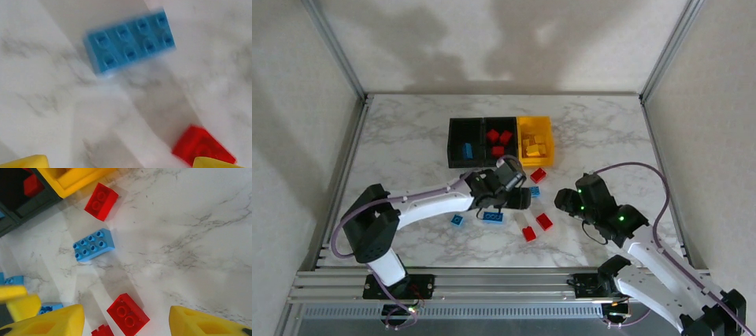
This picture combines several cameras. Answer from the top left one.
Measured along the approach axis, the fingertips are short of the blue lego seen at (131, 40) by 9 cm.
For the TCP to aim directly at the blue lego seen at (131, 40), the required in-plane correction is 1 cm right and 3 cm up.
